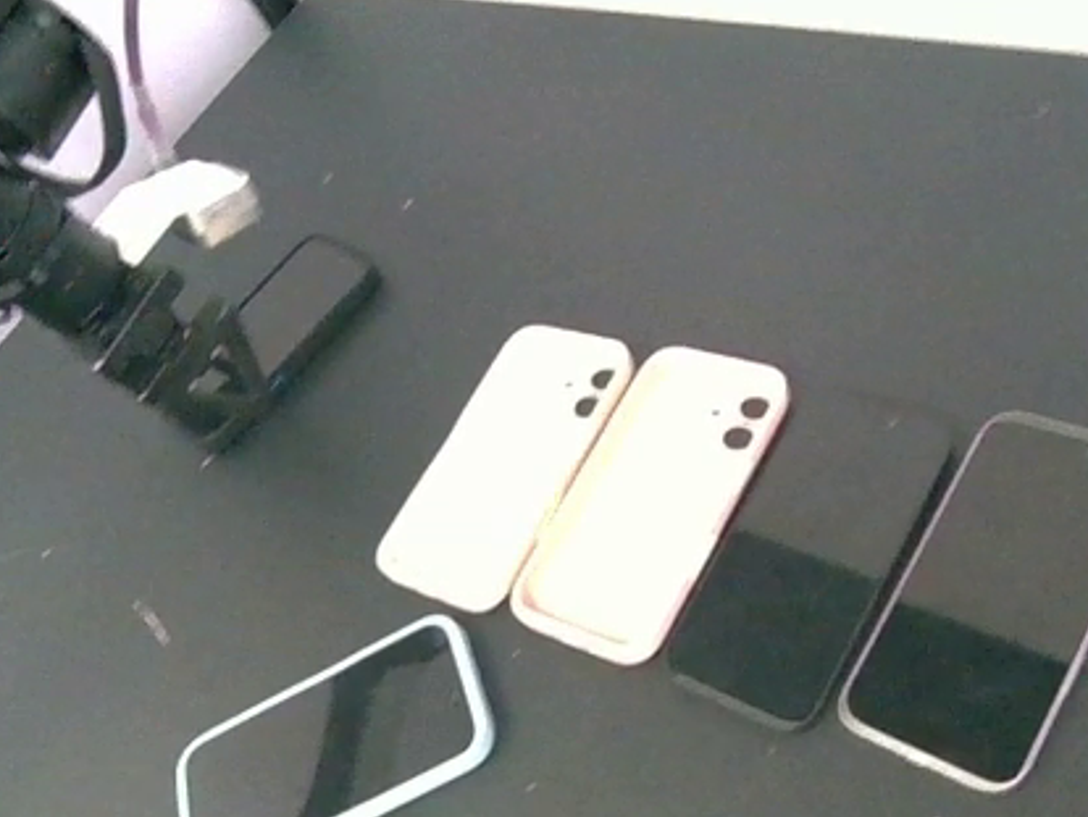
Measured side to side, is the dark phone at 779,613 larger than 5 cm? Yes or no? yes
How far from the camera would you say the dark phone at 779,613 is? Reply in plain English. Somewhere near 41.7 cm.
